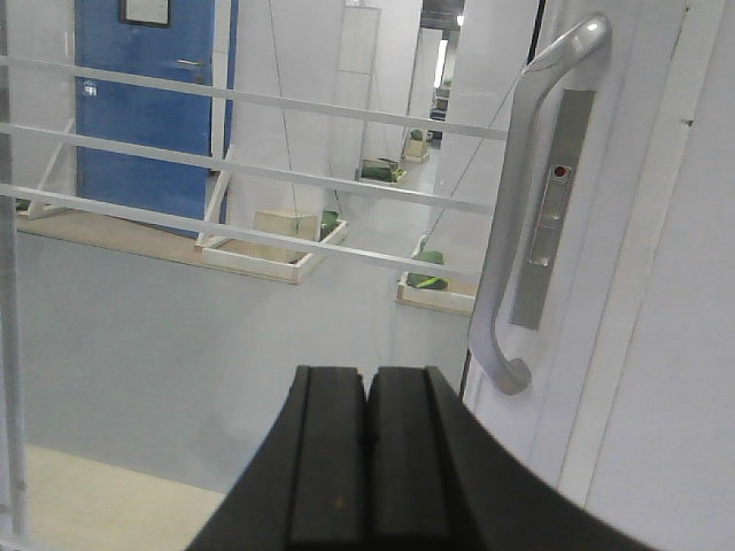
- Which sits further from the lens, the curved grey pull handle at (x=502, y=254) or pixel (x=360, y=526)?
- The curved grey pull handle at (x=502, y=254) is more distant.
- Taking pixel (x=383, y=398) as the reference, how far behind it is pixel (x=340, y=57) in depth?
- That's about 40.9 cm.
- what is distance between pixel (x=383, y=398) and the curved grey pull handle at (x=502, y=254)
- The distance is about 38.4 cm.
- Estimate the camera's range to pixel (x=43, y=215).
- It's 61.5 cm away.
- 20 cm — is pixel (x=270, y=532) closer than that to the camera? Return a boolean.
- True
